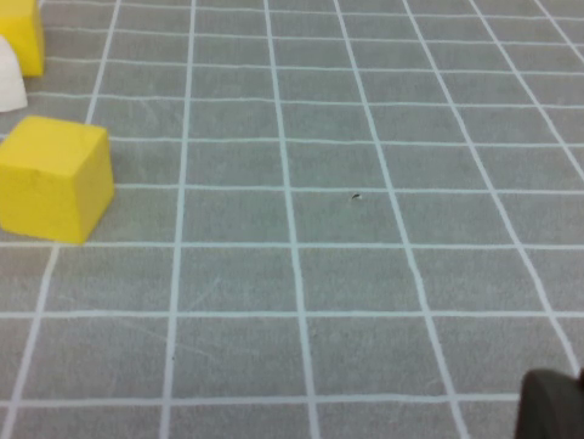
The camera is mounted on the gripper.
[INFO] depth at the spot at pixel x=238, y=268: 0.297 meters
[INFO] which farther the spot at pixel x=290, y=260 or the spot at pixel x=45, y=32: The spot at pixel x=45, y=32
[INFO] measured distance the spot at pixel x=299, y=356 to the spot at pixel x=290, y=260: 0.051 meters
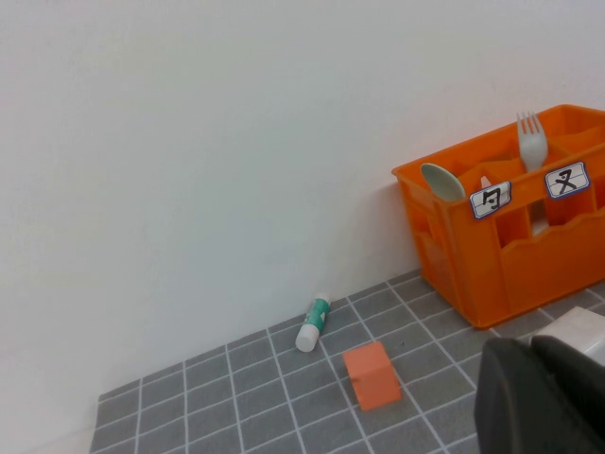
[INFO] depth at the spot at pixel x=122, y=13: 0.521 meters
[INFO] which farther the spot at pixel x=478, y=222 or the spot at pixel x=241, y=128: The spot at pixel x=241, y=128
[INFO] measured distance the spot at pixel x=446, y=349 to the spot at pixel x=154, y=88: 0.368 meters
